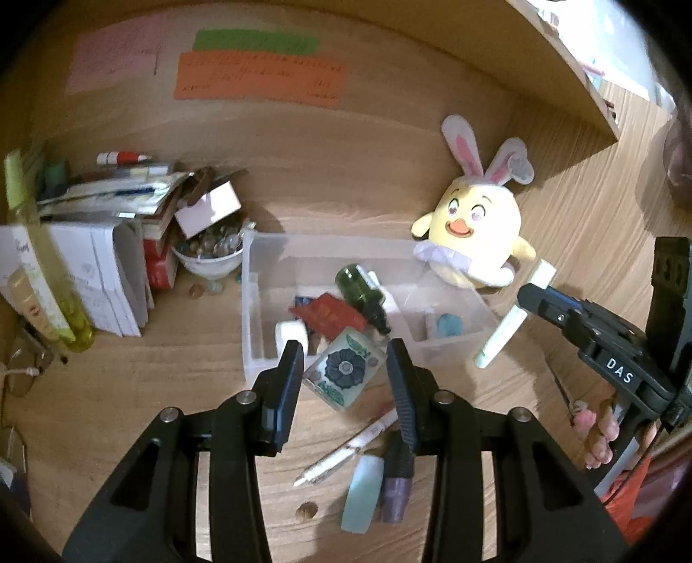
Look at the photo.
1. Quick one: depth of the red packet at pixel column 331, row 314?
(A) 12.4cm
(B) 25.6cm
(B)
2. Looking at this photo, what's the depth of the dark green bottle at pixel column 361, row 292?
(A) 3.0cm
(B) 13.8cm
(C) 6.4cm
(D) 29.8cm
(D)
3. How much more distant than the mint tube at pixel column 362, row 494 is pixel column 197, row 402?
(A) 3.6cm
(B) 23.2cm
(C) 6.7cm
(D) 12.5cm
(A)
4. Give me the range from the camera to the purple-capped tube at pixel column 396, row 490.
(A) 5.3cm
(B) 9.2cm
(C) 15.9cm
(D) 3.1cm
(C)
5. How far away from the viewer does the wooden bench at pixel column 173, row 381 sit?
(A) 33.4cm
(B) 20.1cm
(B)
6. What depth would a depth sensor at the camera report for the white pen at pixel column 346, row 448?
(A) 32.3cm
(B) 18.9cm
(C) 11.0cm
(B)
7. At what distance from the camera does the small tile at pixel column 345, row 373 appear?
(A) 12.6cm
(B) 7.4cm
(A)
